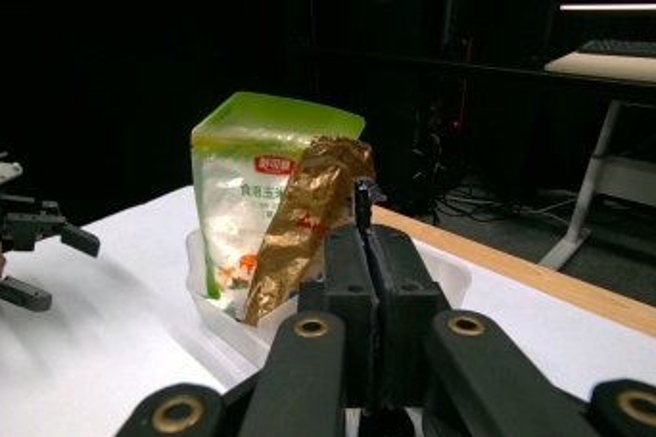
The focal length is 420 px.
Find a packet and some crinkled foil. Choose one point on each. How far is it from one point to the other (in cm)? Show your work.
Packet: at (250, 140), depth ≈ 37.7 cm
Crinkled foil: at (334, 161), depth ≈ 34.4 cm
Gap in the image plane ≈ 8.0 cm
Depth gap = 37.7 − 34.4 = 3.3 cm
Total distance = √(gap in the image plane² + depth gap²) = √(8.0² + 3.3²) = 8.7 cm
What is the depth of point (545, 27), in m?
1.339
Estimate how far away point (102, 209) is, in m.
1.275
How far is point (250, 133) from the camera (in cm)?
37.4
